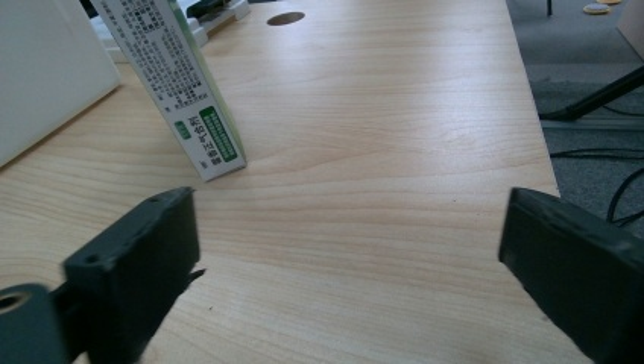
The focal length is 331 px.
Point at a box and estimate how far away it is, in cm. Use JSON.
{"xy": [170, 81], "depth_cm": 15.7}
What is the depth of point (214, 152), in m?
0.19
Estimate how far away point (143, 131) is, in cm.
25.8
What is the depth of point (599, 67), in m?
1.35
